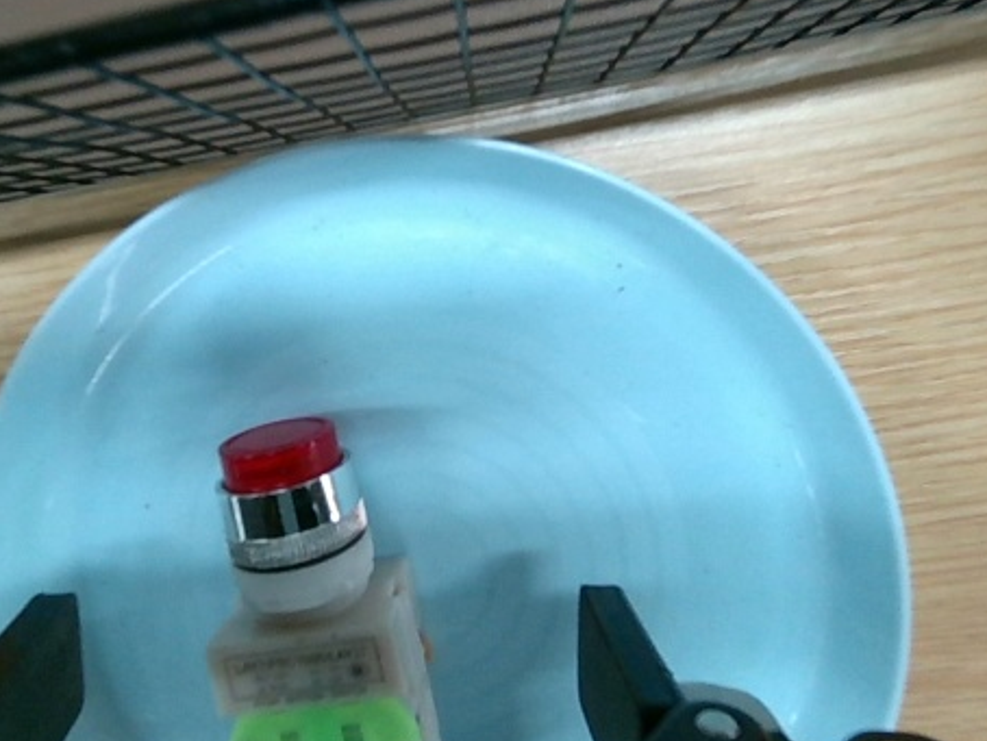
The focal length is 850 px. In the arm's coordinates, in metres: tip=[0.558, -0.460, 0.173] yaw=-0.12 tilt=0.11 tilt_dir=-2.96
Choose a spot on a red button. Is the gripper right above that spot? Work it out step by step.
Red button: pixel (305, 596)
Where the gripper would land: (334, 608)
Error right in the picture ≈ -0.004 m
Error up in the picture ≈ 0.007 m
Picture right, in the arm's axes = (cos(yaw), sin(yaw)) = (cos(-0.12), sin(-0.12)) = (0.993, -0.120)
Picture up, in the arm's axes = (-sin(yaw), cos(yaw)) = (0.120, 0.993)
Move = error right * picture right + error up * picture up = -0.004 * (0.993, -0.120) + 0.007 * (0.120, 0.993) = (-0.003, 0.007) m
Target = tip + move = (0.558, -0.460) + (-0.003, 0.007) = (0.555, -0.453) m
Distance to move = sqrt((-0.003)^2 + 0.007^2) = 0.008 m
Lined up (within 0.02 m)? 0.008 < 0.02, so yes
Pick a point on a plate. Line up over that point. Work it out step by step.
Plate: pixel (620, 411)
Where the gripper would land: (334, 608)
Error right in the picture ≈ 0.057 m
Error up in the picture ≈ 0.034 m
Picture right, in the arm's axes = (cos(yaw), sin(yaw)) = (cos(-0.12), sin(-0.12)) = (0.993, -0.120)
Picture up, in the arm's axes = (-sin(yaw), cos(yaw)) = (0.120, 0.993)
Move = error right * picture right + error up * picture up = 0.057 * (0.993, -0.120) + 0.034 * (0.120, 0.993) = (0.061, 0.027) m
Target = tip + move = (0.558, -0.460) + (0.061, 0.027) = (0.619, -0.433) m
Distance to move = sqrt(0.061^2 + 0.027^2) = 0.067 m
Lined up before the move (within 0.02 m)? 0.067 >= 0.02, so no
